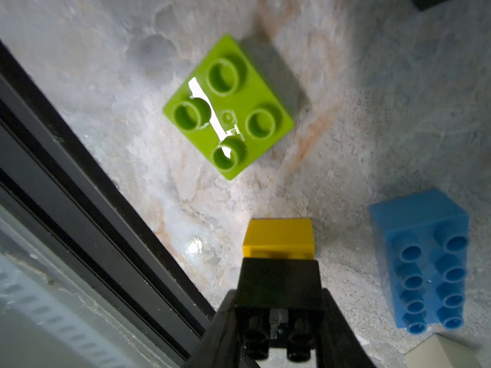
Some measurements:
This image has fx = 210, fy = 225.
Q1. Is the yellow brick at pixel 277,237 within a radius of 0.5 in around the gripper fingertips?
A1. No.

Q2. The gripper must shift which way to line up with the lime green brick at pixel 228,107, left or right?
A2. left

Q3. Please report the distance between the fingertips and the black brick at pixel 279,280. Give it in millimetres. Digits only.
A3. 23

